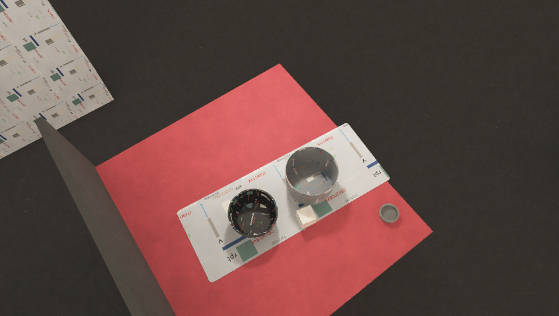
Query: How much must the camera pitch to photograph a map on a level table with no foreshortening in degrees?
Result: 26 deg
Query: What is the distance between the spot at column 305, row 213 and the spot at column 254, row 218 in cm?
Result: 15.6 cm
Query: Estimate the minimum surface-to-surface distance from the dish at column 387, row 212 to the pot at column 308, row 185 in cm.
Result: 15.2 cm
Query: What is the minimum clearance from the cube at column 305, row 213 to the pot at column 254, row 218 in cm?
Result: 5.5 cm
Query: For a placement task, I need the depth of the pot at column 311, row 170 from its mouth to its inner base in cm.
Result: 9.9 cm
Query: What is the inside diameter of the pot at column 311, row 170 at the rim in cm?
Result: 15.2 cm
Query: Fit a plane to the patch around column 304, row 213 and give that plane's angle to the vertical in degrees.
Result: 90 deg
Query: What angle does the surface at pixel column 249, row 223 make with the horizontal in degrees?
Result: 0 deg
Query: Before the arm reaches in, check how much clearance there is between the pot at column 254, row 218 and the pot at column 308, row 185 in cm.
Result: 5.6 cm
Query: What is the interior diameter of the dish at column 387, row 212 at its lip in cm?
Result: 5.0 cm
